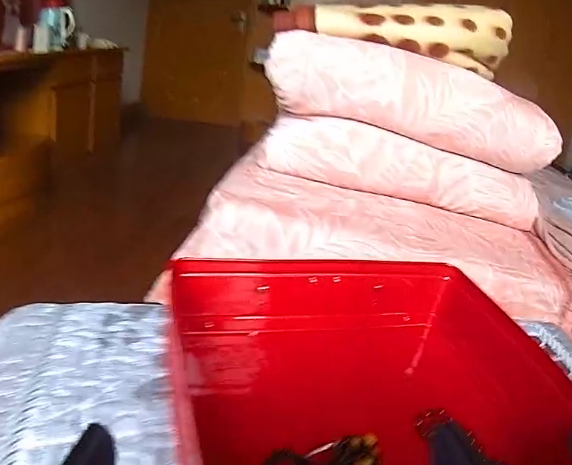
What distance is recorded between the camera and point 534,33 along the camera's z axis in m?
2.925

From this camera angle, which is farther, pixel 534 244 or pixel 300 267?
pixel 534 244

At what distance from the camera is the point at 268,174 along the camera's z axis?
3.165 feet

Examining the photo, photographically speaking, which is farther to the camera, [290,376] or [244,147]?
[244,147]

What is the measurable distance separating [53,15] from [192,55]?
1.992 metres

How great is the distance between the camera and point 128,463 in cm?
22.9

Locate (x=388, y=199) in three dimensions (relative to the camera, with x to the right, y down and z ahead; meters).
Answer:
(0.216, -0.074, 0.958)

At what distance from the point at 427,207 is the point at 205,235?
477 mm

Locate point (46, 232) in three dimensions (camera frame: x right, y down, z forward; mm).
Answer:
(-937, -29, 1631)

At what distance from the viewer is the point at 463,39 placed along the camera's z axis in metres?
0.899

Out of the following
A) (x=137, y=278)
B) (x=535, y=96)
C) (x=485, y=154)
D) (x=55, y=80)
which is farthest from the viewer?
(x=535, y=96)

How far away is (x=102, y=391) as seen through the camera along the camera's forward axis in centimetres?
27.9

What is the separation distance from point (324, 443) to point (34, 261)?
1.468 metres

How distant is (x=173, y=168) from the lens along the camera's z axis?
2593mm

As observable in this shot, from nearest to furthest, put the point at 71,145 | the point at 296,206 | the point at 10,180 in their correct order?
the point at 296,206 < the point at 10,180 < the point at 71,145

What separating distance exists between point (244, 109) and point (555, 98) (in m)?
2.557

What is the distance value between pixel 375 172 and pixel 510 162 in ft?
1.016

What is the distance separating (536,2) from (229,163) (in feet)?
8.724

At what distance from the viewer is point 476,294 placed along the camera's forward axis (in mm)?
363

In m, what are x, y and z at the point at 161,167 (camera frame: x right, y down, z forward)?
(-0.713, -0.392, 2.580)

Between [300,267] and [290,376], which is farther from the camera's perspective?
[300,267]

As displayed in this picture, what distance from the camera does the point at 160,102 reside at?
397.0 cm

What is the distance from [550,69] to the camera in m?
3.005
